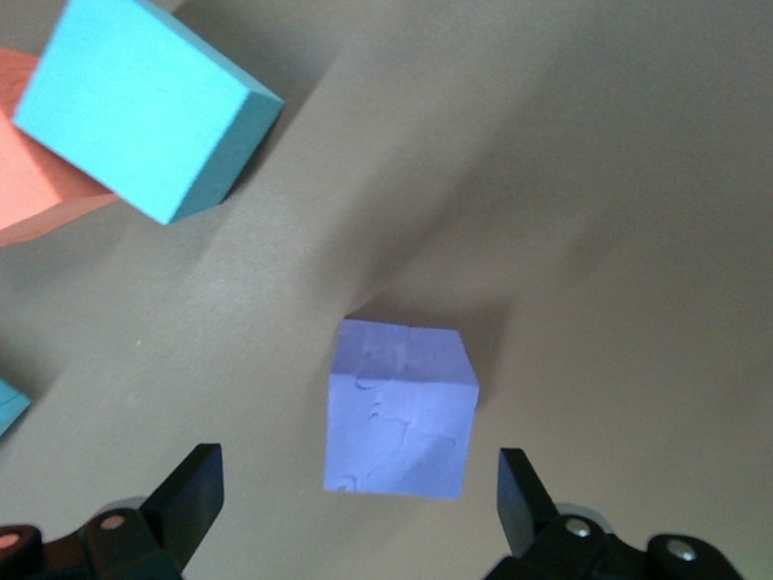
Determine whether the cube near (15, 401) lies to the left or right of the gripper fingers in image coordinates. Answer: Left.
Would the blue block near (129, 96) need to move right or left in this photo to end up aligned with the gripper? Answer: Right.
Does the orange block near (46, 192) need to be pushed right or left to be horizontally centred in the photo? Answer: Right.
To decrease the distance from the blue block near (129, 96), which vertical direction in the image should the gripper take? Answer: Up.
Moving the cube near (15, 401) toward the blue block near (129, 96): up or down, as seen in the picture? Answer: Up.
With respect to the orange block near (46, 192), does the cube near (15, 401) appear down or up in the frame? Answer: Down.
